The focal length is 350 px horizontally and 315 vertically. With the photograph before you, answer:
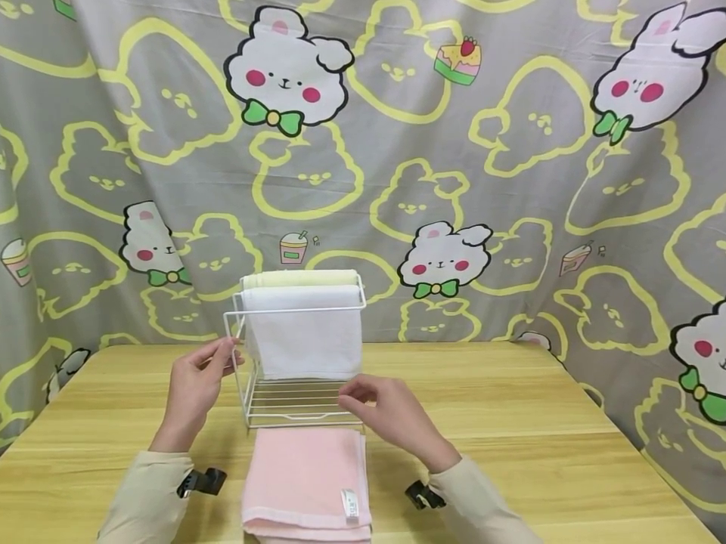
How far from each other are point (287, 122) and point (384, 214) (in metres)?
0.252

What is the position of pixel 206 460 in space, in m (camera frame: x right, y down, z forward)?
(-0.236, 0.317, 0.521)

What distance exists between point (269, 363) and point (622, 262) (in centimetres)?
62.6

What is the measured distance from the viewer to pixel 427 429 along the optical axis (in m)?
0.409

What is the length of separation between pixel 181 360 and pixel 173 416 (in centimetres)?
7.9

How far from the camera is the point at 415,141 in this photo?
656mm

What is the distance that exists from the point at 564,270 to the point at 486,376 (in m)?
0.282

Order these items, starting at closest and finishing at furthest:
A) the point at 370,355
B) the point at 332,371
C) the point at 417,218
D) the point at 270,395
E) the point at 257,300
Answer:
1. the point at 257,300
2. the point at 332,371
3. the point at 270,395
4. the point at 417,218
5. the point at 370,355

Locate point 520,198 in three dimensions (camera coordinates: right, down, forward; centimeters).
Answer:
(31.5, -16.4, 71.6)

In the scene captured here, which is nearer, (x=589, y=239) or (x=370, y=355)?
(x=589, y=239)

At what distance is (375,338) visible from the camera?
82.0 cm

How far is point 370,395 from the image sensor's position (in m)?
0.495

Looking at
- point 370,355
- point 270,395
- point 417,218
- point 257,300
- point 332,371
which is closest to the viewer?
point 257,300

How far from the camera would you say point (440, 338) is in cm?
83.0

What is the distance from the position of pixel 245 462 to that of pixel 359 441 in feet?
0.572

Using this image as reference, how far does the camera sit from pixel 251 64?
0.546 metres

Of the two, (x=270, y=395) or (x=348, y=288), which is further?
(x=270, y=395)

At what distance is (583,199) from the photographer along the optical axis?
2.054ft

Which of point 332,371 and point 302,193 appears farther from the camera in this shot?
point 302,193

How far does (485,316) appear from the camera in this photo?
2.684 ft

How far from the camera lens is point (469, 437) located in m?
0.599

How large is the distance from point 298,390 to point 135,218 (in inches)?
17.98

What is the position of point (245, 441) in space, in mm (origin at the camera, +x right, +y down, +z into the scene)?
(-189, 303, 557)
